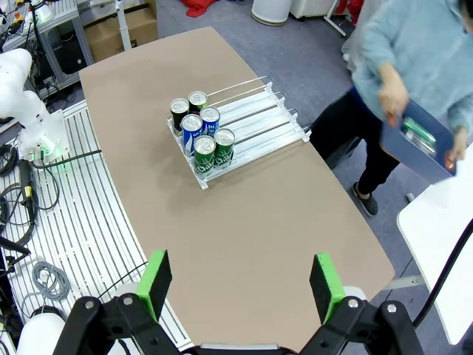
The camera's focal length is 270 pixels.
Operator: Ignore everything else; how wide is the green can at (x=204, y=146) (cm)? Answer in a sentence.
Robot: From the image, the width of the green can at (x=204, y=146) is estimated at 4.6 cm.
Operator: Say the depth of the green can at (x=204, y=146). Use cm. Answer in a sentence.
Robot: The green can at (x=204, y=146) lies at roughly 61.6 cm from the camera.
